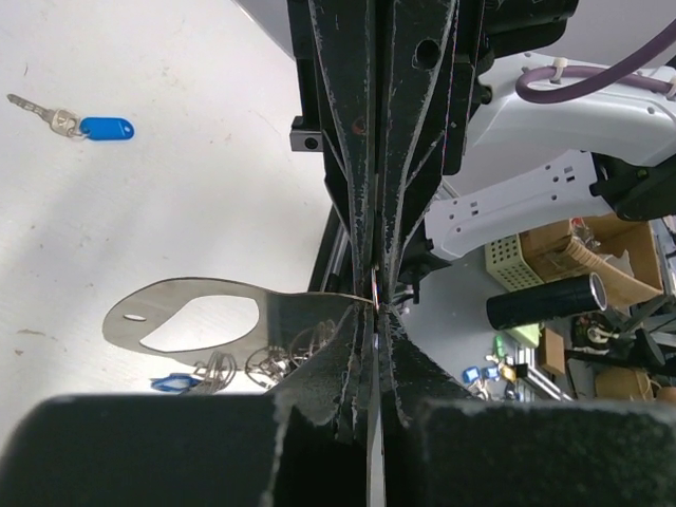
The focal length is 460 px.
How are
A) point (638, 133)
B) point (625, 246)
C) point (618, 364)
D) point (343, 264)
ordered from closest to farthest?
point (638, 133) < point (343, 264) < point (625, 246) < point (618, 364)

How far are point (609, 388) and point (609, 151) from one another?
356.8cm

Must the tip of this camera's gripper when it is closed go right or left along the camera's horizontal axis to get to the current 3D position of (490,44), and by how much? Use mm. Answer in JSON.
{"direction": "right", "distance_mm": 74}

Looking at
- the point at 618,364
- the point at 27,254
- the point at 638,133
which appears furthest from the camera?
the point at 618,364

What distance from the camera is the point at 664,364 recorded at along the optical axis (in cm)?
279.5

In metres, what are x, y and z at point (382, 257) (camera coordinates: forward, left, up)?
(0.149, -0.015, -0.001)

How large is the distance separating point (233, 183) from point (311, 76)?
36.5 cm

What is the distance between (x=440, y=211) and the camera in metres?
0.55

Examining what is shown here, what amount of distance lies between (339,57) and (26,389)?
0.36m

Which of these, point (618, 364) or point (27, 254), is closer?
point (27, 254)

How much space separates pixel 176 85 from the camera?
1.744 feet

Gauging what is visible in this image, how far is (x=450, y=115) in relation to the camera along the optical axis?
0.598 ft

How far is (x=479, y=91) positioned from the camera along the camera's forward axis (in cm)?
29.8

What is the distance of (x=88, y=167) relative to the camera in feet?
1.44

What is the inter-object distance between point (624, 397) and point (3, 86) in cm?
381.5

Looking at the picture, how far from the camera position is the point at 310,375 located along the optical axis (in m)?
0.09

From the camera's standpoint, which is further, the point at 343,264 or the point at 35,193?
the point at 343,264

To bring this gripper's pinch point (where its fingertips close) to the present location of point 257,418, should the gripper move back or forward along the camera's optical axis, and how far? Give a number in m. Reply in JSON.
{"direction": "back", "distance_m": 0.115}

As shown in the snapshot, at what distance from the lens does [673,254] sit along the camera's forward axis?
2.76 metres

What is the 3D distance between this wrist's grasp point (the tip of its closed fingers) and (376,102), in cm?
6.9

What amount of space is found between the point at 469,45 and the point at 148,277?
14.58 inches

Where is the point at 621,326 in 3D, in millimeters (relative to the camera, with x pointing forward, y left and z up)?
(3139, -2068, -535)

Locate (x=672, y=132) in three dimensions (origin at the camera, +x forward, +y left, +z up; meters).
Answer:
(0.332, -0.260, 0.094)

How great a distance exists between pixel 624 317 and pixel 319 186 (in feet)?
10.91

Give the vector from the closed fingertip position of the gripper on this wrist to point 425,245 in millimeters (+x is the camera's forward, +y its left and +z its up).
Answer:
(404, -94, 29)

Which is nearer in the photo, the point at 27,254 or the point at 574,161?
the point at 27,254

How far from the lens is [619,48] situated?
58.8cm
